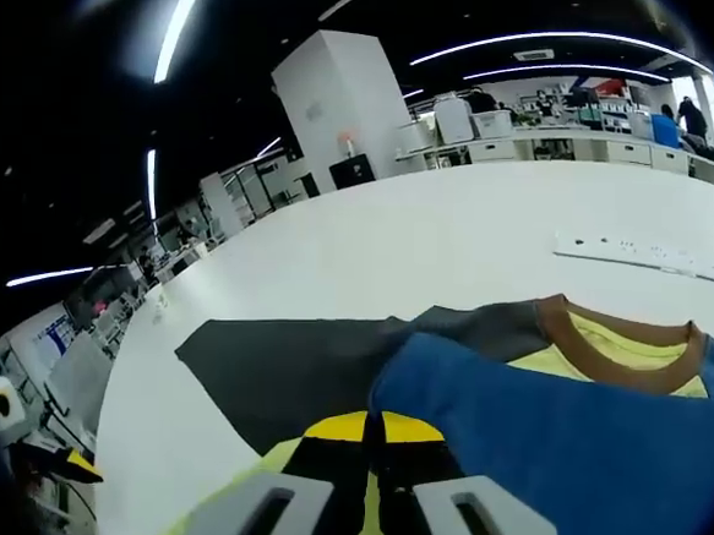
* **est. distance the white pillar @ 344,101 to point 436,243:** 2.37 m
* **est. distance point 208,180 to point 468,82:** 5.94 m
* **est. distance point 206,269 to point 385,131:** 2.13 m
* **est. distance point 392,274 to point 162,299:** 0.68 m
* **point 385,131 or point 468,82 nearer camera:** Point 385,131
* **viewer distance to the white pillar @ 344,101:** 2.09 m
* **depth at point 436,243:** 0.32 m
